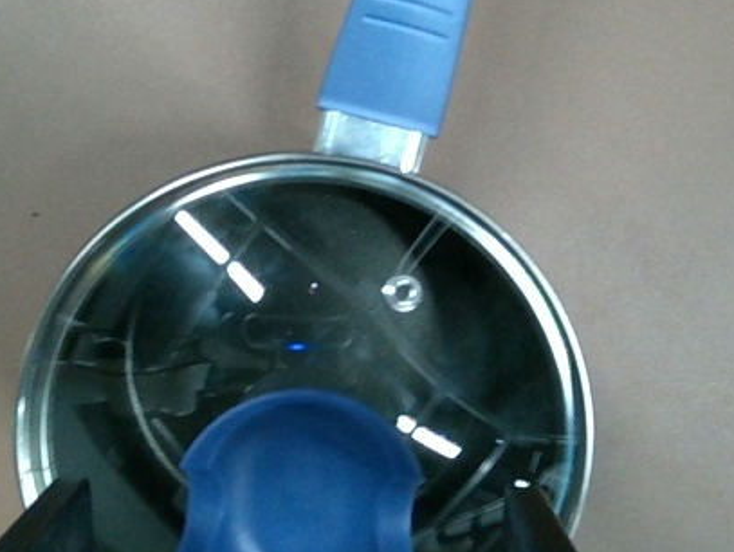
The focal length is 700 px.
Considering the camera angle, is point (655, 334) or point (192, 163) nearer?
point (192, 163)

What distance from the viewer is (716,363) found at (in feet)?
0.994

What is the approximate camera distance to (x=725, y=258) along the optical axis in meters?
0.297

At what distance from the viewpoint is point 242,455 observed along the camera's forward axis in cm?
16.4

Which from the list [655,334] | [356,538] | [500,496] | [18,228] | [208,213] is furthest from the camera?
[655,334]

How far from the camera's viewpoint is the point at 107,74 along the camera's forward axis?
0.888 ft

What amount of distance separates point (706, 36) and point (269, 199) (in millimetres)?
197

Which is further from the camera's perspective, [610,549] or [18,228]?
[610,549]

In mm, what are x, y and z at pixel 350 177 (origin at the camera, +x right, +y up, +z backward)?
(-5, 28, -200)

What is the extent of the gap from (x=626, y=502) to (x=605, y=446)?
0.028m

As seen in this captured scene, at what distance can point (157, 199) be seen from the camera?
193 mm

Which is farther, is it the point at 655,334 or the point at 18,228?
the point at 655,334

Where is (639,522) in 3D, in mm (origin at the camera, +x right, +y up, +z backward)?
(118, -107, -310)

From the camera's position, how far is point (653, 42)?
0.283 metres

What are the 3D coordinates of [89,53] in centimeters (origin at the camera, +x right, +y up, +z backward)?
(-11.0, 8.8, -26.9)

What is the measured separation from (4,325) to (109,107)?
3.90 inches

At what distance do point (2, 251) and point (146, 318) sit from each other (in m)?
0.098

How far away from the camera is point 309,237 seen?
22.0 cm

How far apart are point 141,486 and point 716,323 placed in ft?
0.785

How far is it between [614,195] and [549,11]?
3.10 inches

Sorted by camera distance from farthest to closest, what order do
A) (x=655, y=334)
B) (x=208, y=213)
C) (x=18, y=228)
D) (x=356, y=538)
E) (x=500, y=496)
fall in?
(x=655, y=334)
(x=18, y=228)
(x=500, y=496)
(x=208, y=213)
(x=356, y=538)

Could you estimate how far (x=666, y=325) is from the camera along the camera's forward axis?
0.981 feet

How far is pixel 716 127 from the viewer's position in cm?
28.9
